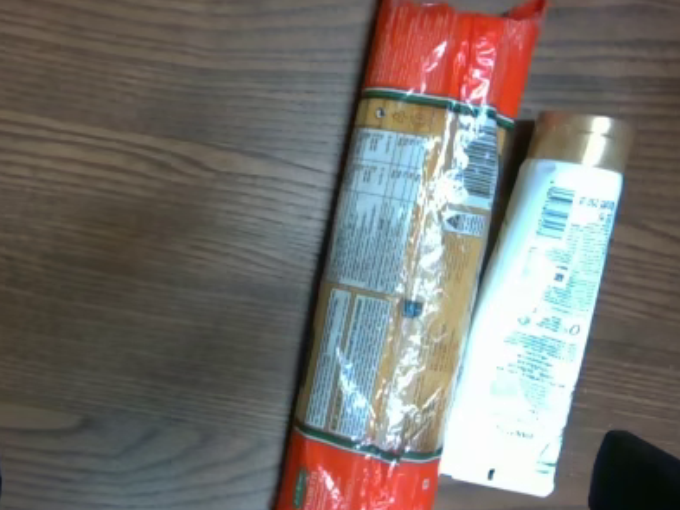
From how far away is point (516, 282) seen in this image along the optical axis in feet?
1.012

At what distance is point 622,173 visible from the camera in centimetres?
30.0

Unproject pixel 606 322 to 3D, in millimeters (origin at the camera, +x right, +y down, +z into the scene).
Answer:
(157, 40, 350)

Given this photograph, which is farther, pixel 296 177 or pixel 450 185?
pixel 296 177

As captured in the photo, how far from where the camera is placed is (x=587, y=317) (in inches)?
12.14

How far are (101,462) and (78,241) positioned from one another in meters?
0.129

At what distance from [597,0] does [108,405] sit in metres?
0.361

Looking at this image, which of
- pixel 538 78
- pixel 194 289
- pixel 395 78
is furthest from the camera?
pixel 538 78

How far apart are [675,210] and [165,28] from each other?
0.311 m

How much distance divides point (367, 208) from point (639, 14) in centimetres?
19.8

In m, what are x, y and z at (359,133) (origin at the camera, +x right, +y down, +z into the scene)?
(0.009, -0.063, 0.296)

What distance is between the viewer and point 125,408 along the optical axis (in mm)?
311

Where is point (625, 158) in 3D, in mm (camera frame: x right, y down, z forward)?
(144, -49, 301)

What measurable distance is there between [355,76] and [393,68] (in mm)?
33

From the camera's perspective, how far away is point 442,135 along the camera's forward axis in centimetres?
28.5

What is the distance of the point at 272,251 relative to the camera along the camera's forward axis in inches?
12.45

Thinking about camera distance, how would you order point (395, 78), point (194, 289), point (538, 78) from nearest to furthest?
point (395, 78) → point (194, 289) → point (538, 78)

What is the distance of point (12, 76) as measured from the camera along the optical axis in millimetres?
288

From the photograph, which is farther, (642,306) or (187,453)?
(642,306)

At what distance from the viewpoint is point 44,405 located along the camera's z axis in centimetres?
30.4

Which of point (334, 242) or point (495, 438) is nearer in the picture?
point (334, 242)

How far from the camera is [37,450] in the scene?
30.5cm

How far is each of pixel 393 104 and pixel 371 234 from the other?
0.216ft
